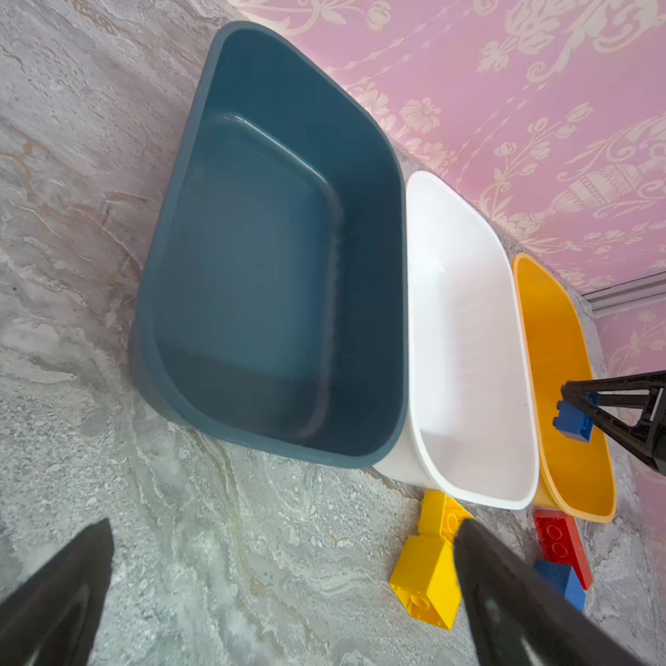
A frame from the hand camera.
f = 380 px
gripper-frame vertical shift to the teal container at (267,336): down: 0.032 meters
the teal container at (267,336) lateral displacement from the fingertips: left: 0.008 meters
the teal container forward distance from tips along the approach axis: 0.164 meters
